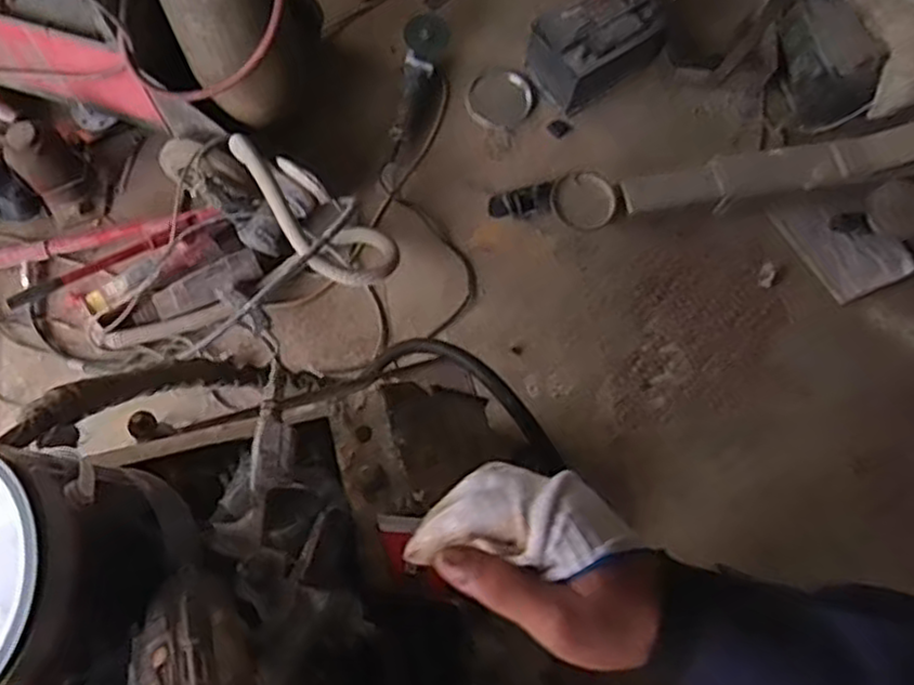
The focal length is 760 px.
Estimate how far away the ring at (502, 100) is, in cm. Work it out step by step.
Edges: (465, 100), (538, 100)
Actual size: about 16.3 cm
Apparent size = 538 - 465 = 73 px
Distance = focal length * actual size / apparent size = 760 * 16.3 / 73 = 169.7 cm
